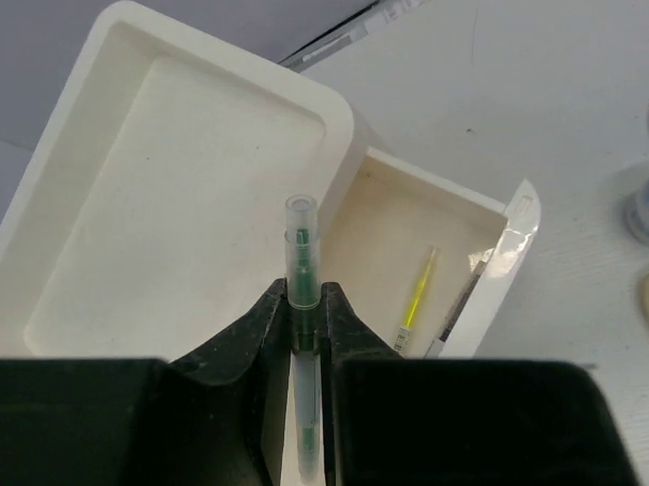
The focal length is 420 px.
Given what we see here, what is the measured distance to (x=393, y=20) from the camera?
1.615 ft

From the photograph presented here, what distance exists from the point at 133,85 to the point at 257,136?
0.116m

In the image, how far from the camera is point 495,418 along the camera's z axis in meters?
0.032

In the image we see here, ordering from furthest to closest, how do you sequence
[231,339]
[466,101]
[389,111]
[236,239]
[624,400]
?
1. [389,111]
2. [466,101]
3. [624,400]
4. [236,239]
5. [231,339]

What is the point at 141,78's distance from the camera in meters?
0.292

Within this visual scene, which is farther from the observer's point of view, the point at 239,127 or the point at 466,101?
the point at 466,101

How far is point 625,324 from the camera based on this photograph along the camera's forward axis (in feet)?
1.155

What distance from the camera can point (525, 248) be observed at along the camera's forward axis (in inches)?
7.46

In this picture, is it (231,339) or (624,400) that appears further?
(624,400)

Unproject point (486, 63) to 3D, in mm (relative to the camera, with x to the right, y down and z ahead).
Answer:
(169, -187, 436)

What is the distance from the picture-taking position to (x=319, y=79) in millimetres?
525

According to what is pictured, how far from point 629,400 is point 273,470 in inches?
14.73

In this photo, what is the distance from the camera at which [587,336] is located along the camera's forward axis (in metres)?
0.363

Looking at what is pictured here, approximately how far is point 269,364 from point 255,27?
52.9cm

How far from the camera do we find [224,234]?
0.245 meters

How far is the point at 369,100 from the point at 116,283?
0.343 metres

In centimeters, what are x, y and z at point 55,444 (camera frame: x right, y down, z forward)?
(-2.0, 1.5, 3.1)

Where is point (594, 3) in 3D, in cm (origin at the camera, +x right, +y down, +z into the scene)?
(25.8, -22.9, 39.9)

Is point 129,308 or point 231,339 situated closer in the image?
point 231,339

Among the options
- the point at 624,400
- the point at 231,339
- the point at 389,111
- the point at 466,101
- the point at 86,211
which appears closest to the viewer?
the point at 231,339

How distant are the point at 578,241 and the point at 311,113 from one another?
0.289m

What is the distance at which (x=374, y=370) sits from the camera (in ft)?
0.114

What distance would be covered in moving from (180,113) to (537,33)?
36.1 centimetres
